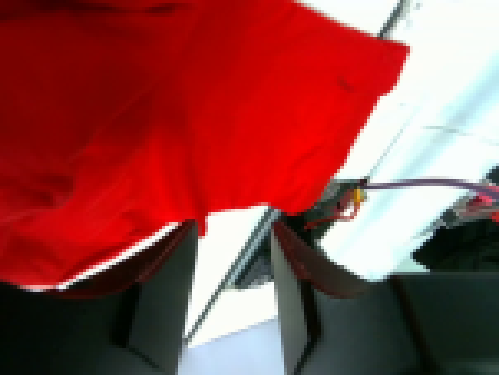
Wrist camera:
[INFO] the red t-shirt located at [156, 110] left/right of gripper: Left
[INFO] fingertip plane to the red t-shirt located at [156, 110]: 6.3cm
